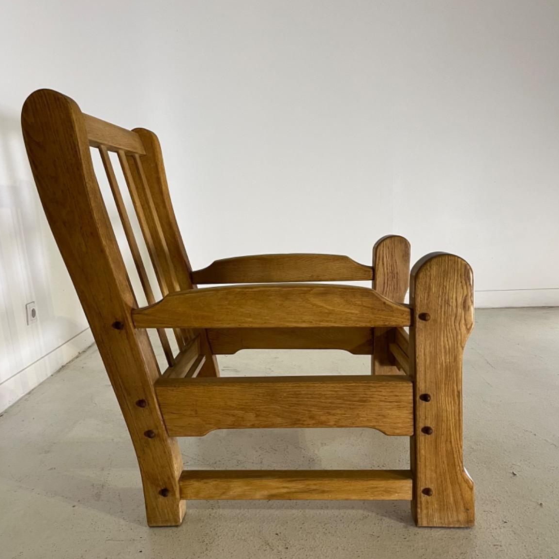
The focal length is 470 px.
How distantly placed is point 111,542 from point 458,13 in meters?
2.82

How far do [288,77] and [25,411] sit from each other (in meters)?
2.09

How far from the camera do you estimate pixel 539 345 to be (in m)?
2.08

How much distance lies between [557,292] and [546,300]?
0.25ft

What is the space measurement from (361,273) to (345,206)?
146 cm

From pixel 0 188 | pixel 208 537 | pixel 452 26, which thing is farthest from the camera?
pixel 452 26

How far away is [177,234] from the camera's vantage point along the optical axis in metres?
1.33

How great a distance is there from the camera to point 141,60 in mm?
2571

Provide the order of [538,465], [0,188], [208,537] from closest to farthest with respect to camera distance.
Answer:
1. [208,537]
2. [538,465]
3. [0,188]

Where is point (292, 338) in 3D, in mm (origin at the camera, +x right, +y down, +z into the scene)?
(35, 164, 1305)

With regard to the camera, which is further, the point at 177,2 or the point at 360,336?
the point at 177,2

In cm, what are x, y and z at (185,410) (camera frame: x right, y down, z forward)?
(-18, 26, 91)

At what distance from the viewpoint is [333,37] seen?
257 cm

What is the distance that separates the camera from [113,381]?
906mm

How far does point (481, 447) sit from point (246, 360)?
104 cm

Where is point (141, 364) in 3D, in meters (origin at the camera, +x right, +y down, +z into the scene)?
(-0.26, 0.16, 0.88)

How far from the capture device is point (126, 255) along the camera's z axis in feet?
8.01

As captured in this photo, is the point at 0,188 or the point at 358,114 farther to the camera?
the point at 358,114

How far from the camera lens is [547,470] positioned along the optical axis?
1141 millimetres

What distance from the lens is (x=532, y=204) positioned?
269 cm

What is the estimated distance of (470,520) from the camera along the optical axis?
933 millimetres

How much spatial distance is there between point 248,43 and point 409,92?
0.93m

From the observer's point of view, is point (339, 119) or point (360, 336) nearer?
point (360, 336)
